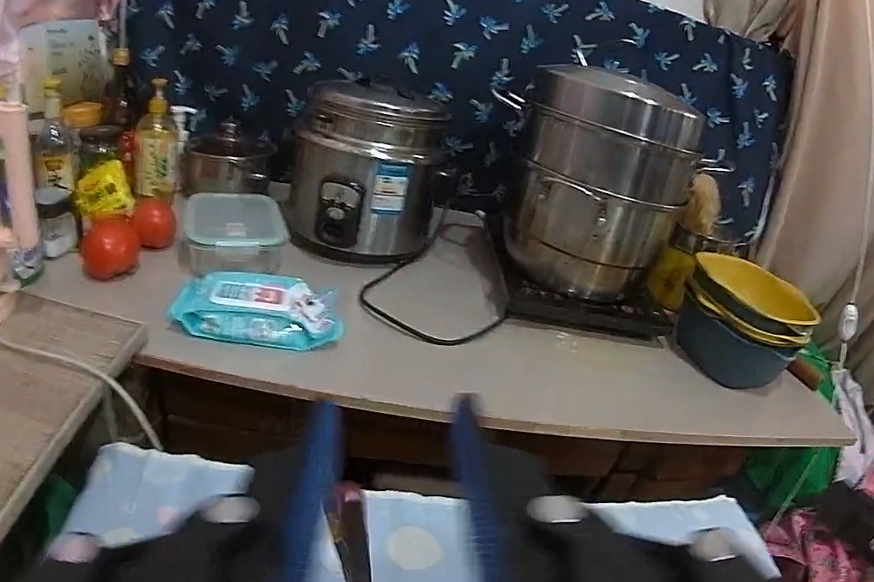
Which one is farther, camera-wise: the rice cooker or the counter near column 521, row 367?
rice cooker
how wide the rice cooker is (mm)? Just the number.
225
